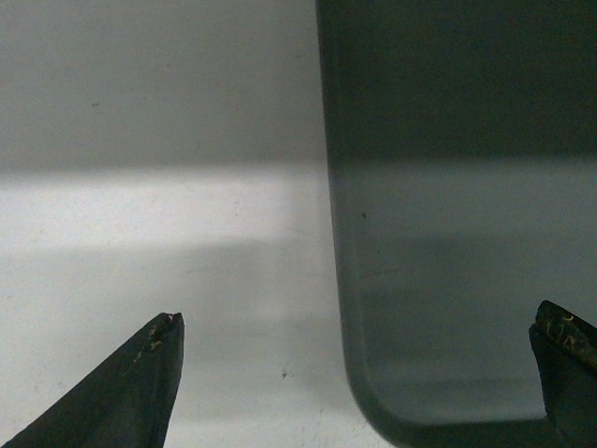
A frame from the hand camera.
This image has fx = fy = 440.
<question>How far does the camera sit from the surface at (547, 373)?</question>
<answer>9.1 cm</answer>
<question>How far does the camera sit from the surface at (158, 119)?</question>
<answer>19.3 cm</answer>
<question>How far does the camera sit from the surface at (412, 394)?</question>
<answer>15.5 cm</answer>
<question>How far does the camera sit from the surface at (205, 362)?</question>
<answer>15.8 cm</answer>
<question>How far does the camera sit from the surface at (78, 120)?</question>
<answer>19.3 cm</answer>
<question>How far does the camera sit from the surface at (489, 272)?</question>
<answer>16.9 cm</answer>
